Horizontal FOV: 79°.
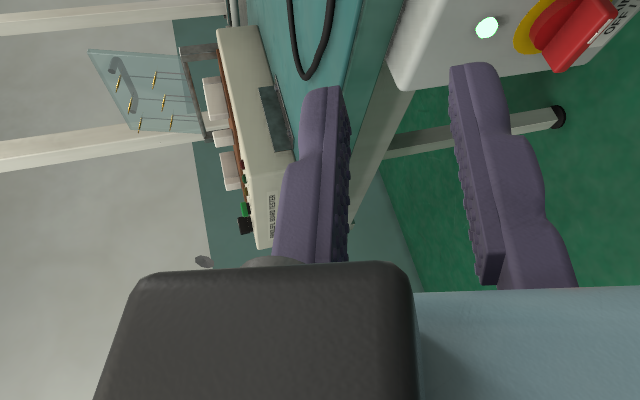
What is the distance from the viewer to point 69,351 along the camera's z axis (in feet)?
5.562

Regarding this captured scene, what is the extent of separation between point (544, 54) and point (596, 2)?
0.113ft

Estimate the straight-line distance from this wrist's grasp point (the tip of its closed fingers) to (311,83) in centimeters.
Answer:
18.9

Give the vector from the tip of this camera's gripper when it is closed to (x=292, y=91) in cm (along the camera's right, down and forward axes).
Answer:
(-3.4, -7.5, 25.6)

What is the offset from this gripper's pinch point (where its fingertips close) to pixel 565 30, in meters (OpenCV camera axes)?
(0.113, -0.056, 0.077)

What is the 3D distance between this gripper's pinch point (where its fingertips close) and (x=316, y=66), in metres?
0.159

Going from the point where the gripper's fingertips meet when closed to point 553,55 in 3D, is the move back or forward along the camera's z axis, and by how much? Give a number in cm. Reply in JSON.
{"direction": "forward", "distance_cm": 8.7}

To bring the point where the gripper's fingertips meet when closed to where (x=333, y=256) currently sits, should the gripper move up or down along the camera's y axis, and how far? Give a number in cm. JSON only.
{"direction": "down", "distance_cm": 4.0}

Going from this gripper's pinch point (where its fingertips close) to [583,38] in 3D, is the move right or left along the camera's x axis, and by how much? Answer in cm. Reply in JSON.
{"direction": "right", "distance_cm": 11.6}

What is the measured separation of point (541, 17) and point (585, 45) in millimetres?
25

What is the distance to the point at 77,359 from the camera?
168.6 centimetres

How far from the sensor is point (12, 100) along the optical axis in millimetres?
2189

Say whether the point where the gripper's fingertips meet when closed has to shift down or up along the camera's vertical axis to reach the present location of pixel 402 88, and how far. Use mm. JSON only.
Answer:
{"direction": "up", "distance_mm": 34}

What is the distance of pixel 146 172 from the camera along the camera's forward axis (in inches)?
82.33

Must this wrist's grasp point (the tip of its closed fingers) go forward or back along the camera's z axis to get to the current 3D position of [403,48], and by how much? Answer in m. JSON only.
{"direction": "forward", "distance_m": 0.089}

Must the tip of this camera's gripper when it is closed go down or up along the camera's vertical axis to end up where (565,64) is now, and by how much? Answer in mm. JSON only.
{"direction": "up", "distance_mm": 41}

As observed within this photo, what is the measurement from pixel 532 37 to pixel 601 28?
1.16 inches

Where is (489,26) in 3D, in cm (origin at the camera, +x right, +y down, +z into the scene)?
(7.9, -8.1, 18.3)

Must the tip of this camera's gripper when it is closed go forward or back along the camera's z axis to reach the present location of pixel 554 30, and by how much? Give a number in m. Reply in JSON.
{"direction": "forward", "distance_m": 0.080}

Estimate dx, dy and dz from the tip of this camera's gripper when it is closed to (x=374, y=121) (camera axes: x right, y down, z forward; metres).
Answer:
(0.045, -0.049, 0.267)
